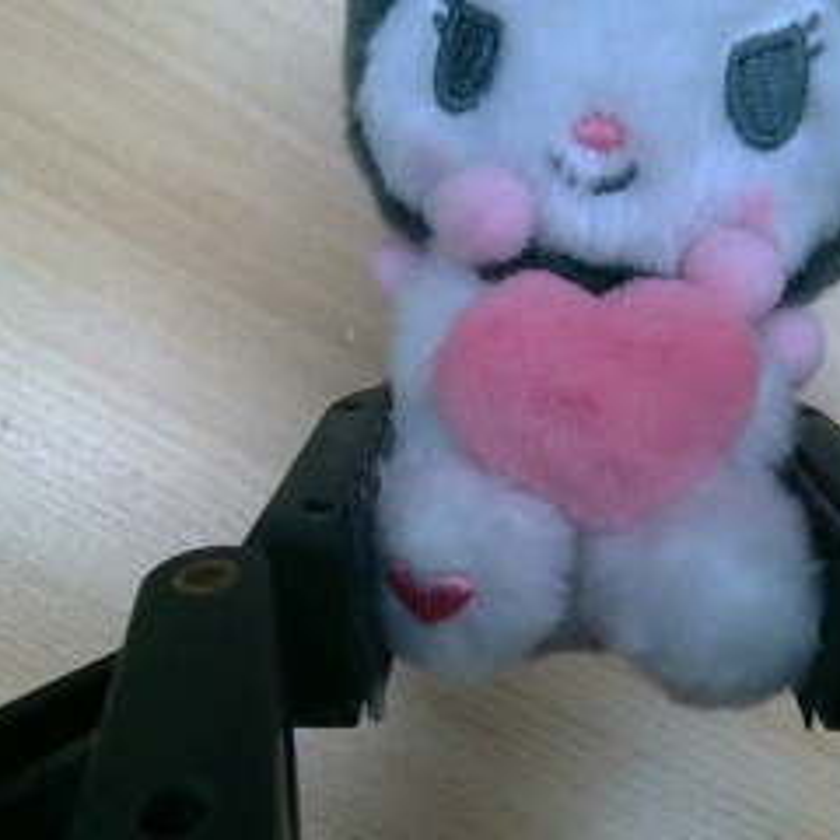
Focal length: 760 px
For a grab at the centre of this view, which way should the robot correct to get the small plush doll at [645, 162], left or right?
right
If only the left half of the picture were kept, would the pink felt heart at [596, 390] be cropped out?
yes
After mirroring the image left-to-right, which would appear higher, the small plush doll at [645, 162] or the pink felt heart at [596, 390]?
the small plush doll
